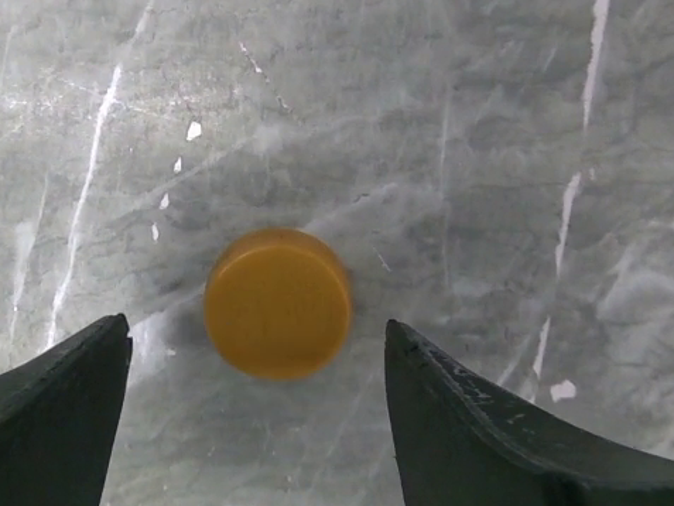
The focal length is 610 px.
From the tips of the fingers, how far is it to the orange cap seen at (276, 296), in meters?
about 0.014 m

